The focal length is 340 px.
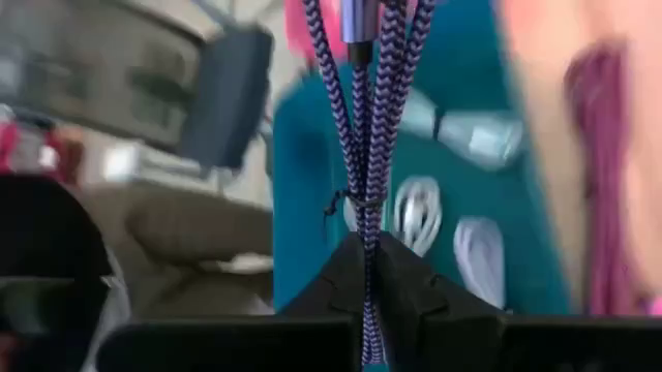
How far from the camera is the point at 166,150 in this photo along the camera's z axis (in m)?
1.323

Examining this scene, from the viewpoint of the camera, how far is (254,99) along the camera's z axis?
1.078 m

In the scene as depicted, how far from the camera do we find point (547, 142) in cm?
20.5

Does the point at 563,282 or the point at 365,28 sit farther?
the point at 563,282

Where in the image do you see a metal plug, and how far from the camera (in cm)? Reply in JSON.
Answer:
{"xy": [355, 37], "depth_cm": 7.0}

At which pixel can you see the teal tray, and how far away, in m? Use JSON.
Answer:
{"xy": [309, 207], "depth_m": 0.296}

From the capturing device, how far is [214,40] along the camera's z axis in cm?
127.2

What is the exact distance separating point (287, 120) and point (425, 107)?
0.120 metres

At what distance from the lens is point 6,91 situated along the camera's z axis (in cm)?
106.6

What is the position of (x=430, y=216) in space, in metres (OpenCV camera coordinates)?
(0.069, 0.020, 0.232)

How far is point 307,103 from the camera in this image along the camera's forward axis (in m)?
0.287

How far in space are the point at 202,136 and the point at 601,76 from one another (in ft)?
3.902

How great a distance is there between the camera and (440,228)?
23.6 cm

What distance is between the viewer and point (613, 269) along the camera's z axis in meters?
0.165

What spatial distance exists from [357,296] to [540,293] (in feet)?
0.573

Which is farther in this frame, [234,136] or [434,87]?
[234,136]

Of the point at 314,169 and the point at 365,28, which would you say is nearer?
the point at 365,28

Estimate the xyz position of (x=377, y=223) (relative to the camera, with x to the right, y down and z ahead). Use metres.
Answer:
(0.012, 0.010, 0.090)

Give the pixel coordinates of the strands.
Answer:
(379, 155)

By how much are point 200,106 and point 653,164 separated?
51.70 inches
